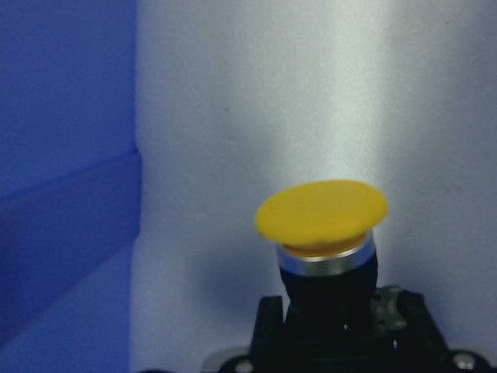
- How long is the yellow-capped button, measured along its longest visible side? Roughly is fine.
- 4 centimetres
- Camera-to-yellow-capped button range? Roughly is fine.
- 14 centimetres
